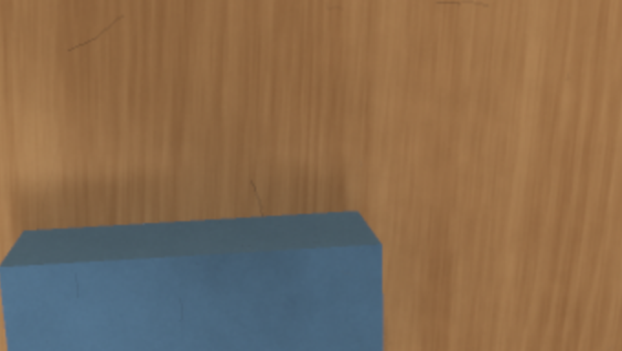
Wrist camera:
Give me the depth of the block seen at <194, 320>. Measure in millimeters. 163 millimeters
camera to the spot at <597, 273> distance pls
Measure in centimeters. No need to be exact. 20 centimeters
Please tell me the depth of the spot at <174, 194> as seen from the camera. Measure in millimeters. 183 millimeters
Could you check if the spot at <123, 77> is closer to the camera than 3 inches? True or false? False
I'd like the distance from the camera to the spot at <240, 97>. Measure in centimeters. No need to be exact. 18 centimeters
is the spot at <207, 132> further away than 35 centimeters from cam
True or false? False
